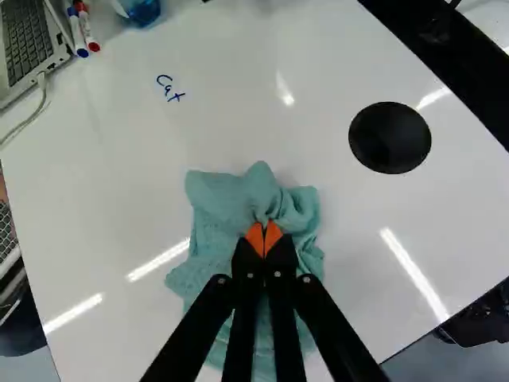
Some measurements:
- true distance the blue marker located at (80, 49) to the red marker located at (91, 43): 2.1 cm
